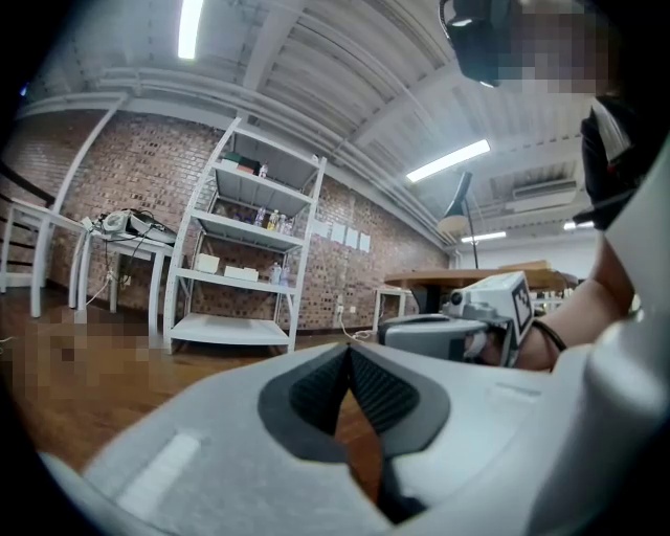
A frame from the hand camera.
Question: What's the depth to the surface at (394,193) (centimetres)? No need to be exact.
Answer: 241 centimetres

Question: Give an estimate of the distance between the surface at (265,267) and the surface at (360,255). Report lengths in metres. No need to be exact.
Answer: 1.38 metres

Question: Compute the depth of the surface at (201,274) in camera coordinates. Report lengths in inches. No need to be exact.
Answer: 33 inches

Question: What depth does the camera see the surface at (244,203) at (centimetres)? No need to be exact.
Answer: 147 centimetres

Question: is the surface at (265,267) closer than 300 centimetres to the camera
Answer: yes

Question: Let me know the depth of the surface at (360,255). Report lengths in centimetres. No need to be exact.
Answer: 239 centimetres

